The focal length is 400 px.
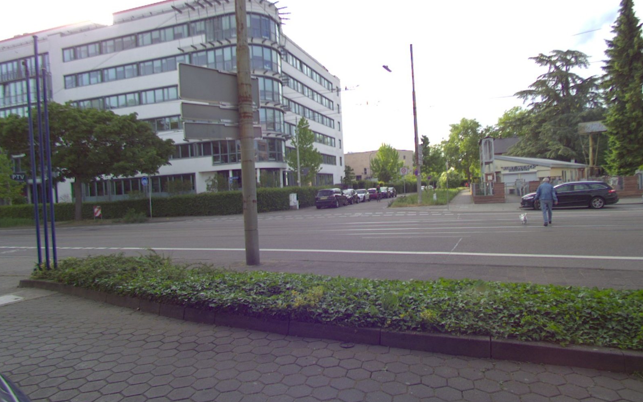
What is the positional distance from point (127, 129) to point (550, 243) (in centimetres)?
2981

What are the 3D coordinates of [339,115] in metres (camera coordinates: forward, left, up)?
(73.88, -3.39, 15.27)

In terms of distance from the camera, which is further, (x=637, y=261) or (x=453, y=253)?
(x=453, y=253)

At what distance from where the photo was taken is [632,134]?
37.8m

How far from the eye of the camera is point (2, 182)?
142 feet

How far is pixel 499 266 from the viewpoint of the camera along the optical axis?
7.91 metres

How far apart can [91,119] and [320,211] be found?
18.7m

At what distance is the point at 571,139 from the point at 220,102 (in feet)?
266

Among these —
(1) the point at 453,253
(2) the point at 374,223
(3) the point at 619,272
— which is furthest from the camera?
(2) the point at 374,223

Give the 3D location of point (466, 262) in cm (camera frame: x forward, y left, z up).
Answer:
(905, -326, -135)

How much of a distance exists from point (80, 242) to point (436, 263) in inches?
669

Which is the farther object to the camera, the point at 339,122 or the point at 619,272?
the point at 339,122

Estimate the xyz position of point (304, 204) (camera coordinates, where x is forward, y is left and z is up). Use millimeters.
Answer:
(36317, 1512, -304)

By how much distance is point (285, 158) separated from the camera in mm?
45377

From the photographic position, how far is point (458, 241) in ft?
38.6

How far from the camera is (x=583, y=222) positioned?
14405 mm

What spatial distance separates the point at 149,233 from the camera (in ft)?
70.0

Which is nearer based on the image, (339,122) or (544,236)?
(544,236)

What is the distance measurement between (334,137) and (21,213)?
44987 millimetres

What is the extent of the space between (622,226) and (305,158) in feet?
103

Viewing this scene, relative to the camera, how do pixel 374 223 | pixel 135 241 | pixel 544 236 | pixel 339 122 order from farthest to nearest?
1. pixel 339 122
2. pixel 374 223
3. pixel 135 241
4. pixel 544 236

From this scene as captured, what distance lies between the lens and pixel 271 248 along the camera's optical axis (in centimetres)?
1294

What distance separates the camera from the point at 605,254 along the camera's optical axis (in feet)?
29.1
